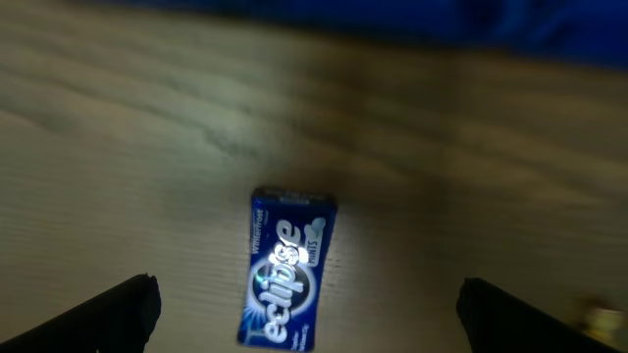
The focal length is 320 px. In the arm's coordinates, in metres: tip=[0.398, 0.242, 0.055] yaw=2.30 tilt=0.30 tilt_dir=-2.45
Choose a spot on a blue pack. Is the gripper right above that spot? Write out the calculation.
Blue pack: at (292, 216)
Going straight down, the gripper lands at: (313, 232)
Gap right in the image ≈ -0.009 m
Gap up in the image ≈ 0.007 m
Image right, in the arm's axes = (cos(yaw), sin(yaw)) = (cos(2.30), sin(2.30)) = (-0.666, 0.746)
Image up, in the arm's axes = (-sin(yaw), cos(yaw)) = (-0.746, -0.666)
Move = gap right × image right + gap up × image up = -0.009 × (-0.666, 0.746) + 0.007 × (-0.746, -0.666) = (0.001, -0.011) m
New position = tip + move = (0.398, 0.242) + (0.001, -0.011) = (0.399, 0.231) m
Length of the move = √(0.001² + (-0.011)²) = 0.011 m
Lined up (within 0.02 m)? 0.011 < 0.02, so yes
